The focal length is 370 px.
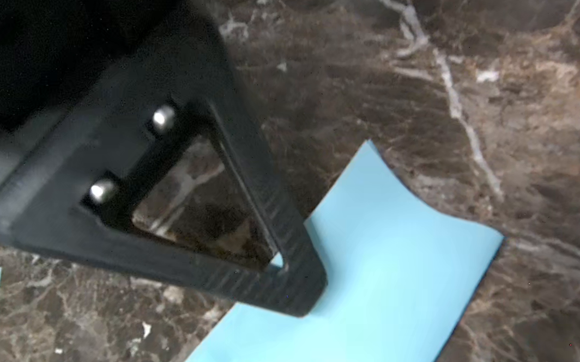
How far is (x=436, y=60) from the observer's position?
0.590 ft

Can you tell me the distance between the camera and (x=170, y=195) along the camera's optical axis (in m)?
0.170

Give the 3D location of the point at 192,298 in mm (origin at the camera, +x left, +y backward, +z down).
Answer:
(36, -133, 41)

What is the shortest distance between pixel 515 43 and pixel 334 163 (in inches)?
3.91

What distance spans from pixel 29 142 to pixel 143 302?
7.6cm

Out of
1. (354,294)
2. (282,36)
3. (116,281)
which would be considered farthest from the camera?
(282,36)

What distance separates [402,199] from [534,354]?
6.2 cm

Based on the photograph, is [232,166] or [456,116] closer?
[232,166]

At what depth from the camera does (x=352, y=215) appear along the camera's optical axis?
13.5 centimetres

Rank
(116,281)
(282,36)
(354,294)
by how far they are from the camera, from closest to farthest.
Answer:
(354,294)
(116,281)
(282,36)

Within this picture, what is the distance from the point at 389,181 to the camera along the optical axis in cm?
14.2

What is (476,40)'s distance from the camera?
7.13 inches

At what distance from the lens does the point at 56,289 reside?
0.152m

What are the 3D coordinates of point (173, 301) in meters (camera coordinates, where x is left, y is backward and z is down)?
(0.043, -0.134, 0.043)

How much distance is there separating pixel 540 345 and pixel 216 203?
12.5cm

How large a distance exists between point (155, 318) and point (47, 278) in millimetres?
61

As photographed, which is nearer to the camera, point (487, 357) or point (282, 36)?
point (487, 357)

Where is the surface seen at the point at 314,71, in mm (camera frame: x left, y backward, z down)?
(-13, -199, -50)

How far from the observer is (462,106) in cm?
15.7

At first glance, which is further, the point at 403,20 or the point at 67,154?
the point at 403,20

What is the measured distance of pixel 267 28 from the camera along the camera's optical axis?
23.7cm

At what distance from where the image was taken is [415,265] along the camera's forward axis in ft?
0.385

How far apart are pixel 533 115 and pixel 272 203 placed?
0.113m
